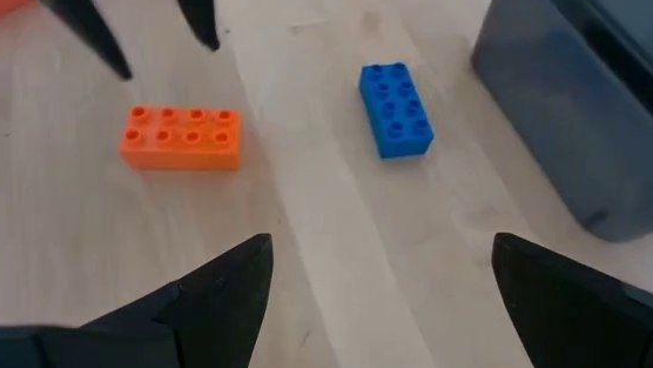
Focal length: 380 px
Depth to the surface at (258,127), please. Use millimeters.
Somewhere near 250 mm.
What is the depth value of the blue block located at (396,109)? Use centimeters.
It's roughly 23.7 cm from the lens.
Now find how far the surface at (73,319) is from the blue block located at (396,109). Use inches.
That's roughly 8.0 in.
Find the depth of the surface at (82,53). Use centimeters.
The depth is 26.7 cm.
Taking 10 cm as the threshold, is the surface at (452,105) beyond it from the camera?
yes
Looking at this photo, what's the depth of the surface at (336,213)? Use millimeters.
224 mm or so.
